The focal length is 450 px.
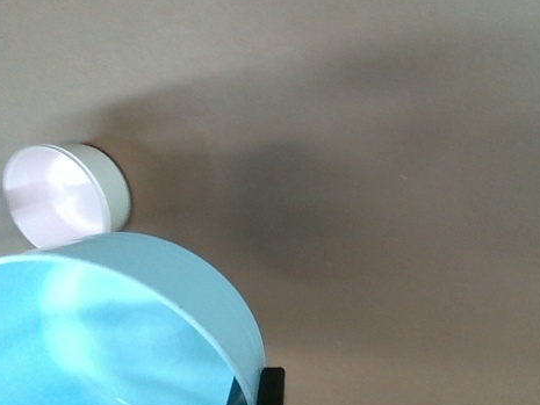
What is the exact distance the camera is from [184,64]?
0.400m

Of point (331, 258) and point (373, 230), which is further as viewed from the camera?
point (331, 258)

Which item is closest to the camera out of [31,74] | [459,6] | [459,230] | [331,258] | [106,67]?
[459,6]

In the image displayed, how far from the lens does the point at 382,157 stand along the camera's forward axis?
1.139 ft

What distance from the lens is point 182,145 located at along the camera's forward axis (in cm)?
43.0

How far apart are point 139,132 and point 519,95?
1.081 feet

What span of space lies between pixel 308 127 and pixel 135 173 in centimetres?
19.7

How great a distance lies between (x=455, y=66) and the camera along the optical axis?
302 mm

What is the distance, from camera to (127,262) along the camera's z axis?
12.7 cm

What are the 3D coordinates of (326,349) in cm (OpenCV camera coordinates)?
(5.7, 14.7, 43.8)

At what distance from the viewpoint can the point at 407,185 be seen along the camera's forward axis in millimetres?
346

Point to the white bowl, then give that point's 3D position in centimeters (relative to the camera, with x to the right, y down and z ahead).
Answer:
(105, 180), at (-15.4, -2.0, 42.9)

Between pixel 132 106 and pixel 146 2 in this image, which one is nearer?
pixel 146 2

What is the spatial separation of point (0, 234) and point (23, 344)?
48.2cm

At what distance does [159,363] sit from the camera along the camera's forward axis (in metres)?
0.181

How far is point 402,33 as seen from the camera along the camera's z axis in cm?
31.1

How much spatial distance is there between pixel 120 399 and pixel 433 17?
0.289 metres

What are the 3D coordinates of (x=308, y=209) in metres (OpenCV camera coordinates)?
(0.034, 0.006, 0.394)
